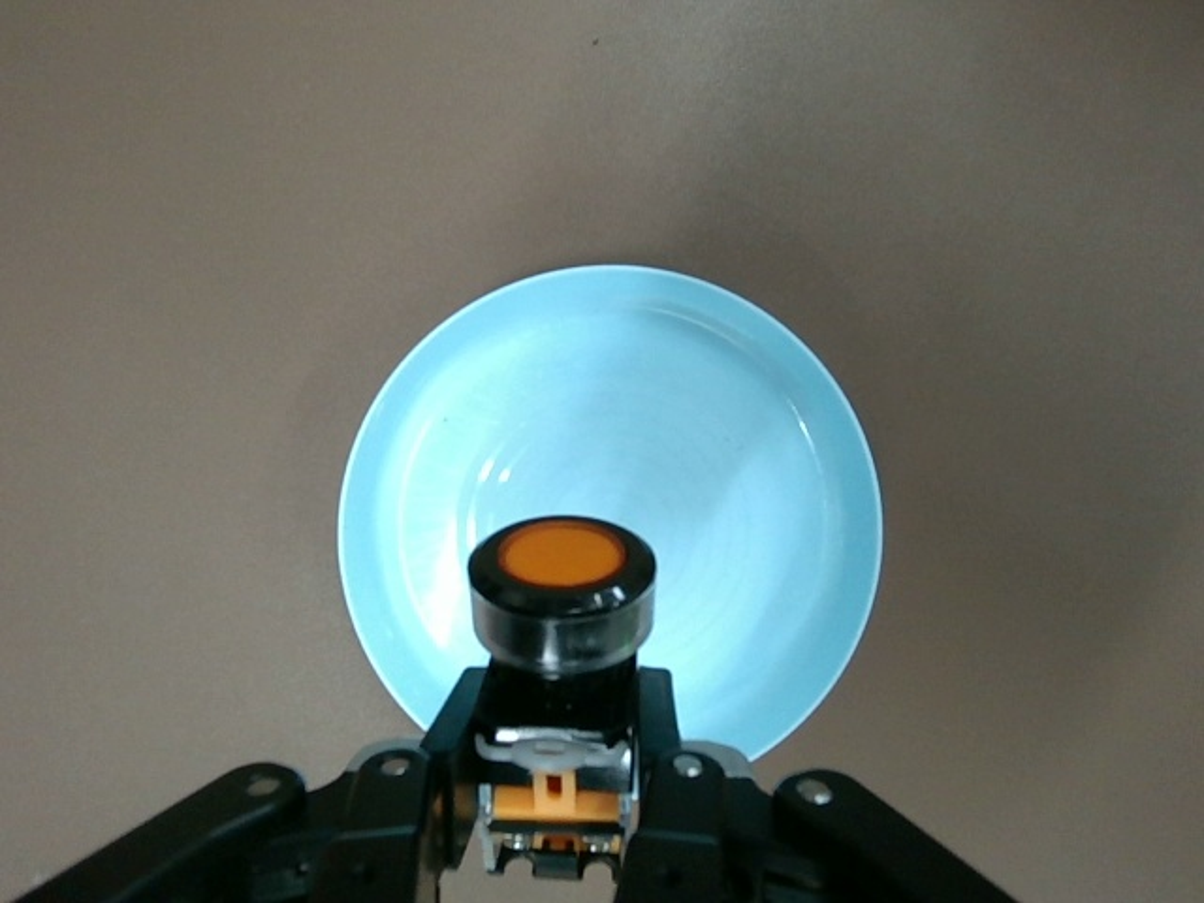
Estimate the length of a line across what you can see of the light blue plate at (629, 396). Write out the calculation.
Physical span ≈ 18.2 cm
Edge pixels: (344, 481), (880, 527)
Apparent span = √((880 − 344)² + (527 − 481)²) = 538 px
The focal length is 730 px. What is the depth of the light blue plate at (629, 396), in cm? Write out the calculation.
Distance = focal length × physical span / apparent span = 730 × 18.2 / 538 = 24.7 cm
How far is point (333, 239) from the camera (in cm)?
25.2
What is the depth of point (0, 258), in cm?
24.9
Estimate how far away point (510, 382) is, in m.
0.254
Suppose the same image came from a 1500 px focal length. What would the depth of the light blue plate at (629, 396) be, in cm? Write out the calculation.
Distance = focal length × physical span / apparent span = 1500 × 18.2 / 538 = 50.7 cm
